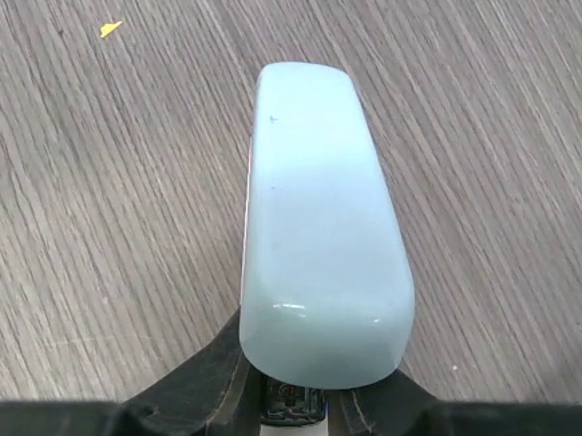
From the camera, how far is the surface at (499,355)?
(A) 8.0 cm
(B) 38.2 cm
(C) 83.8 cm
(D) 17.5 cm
(D)
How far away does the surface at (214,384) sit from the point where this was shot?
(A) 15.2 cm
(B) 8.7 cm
(B)
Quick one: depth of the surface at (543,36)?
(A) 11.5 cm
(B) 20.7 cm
(B)
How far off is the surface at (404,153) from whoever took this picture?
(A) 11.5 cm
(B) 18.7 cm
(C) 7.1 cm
(B)
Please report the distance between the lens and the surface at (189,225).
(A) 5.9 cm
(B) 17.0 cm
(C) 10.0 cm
(B)
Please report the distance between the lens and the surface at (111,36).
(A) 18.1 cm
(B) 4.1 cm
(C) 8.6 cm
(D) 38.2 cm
(A)
